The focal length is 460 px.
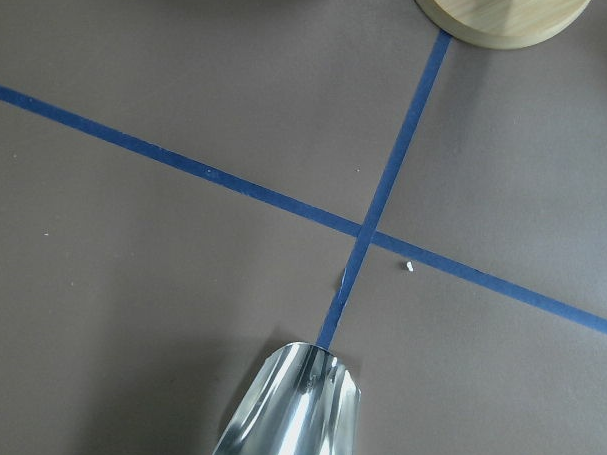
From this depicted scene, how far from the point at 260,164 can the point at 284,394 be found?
0.162 m

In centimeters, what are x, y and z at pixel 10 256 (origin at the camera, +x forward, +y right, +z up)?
(32.8, -21.0, -2.1)

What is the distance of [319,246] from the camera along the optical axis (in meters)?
0.336

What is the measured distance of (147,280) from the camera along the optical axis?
13.06 inches

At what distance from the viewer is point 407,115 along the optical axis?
13.27 inches

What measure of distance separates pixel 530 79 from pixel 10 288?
0.406 metres

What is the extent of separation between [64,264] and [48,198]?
0.160ft

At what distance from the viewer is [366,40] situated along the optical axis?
0.335 metres

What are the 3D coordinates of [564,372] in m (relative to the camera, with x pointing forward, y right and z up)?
(0.343, 0.193, -0.107)

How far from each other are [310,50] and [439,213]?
15.1 centimetres

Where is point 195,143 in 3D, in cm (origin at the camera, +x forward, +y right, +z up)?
(33.2, -7.8, 6.0)

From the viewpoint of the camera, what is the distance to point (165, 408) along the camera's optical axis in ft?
1.091

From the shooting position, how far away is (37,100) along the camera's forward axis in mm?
327

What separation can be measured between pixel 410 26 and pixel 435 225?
0.479ft

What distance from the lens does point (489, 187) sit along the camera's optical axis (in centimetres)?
34.0

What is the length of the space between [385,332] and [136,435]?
19.5 centimetres

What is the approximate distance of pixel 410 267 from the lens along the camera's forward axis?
0.337 metres

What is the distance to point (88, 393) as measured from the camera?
1.085 ft
